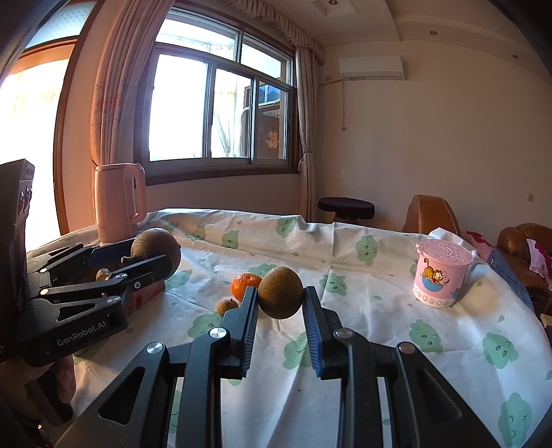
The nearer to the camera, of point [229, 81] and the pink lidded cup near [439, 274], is the pink lidded cup near [439, 274].
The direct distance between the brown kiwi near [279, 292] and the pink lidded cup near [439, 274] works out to 0.9 ft.
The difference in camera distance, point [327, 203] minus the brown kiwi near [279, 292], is 6.5 ft.
